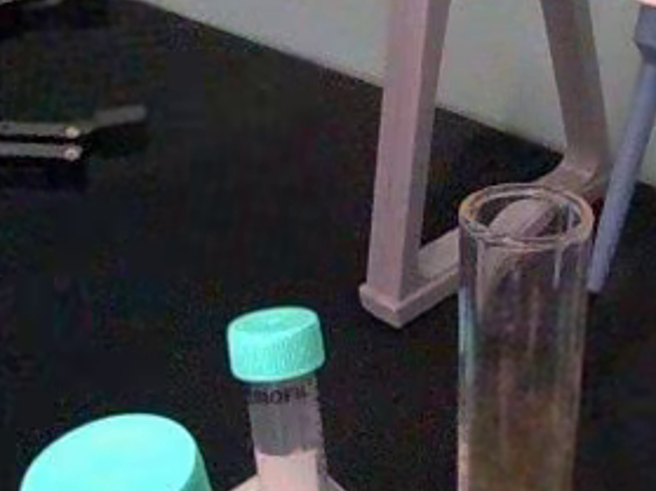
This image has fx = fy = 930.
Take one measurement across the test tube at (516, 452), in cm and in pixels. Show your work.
Actual size ≈ 1.5 cm
Endpoints: (460, 452), (573, 453)
Size in pixels = sqrt((573 - 460)^2 + (453 - 452)^2) = 113 px
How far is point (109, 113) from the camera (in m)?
0.338
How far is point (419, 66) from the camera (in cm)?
35.6
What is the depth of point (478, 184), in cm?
51.1
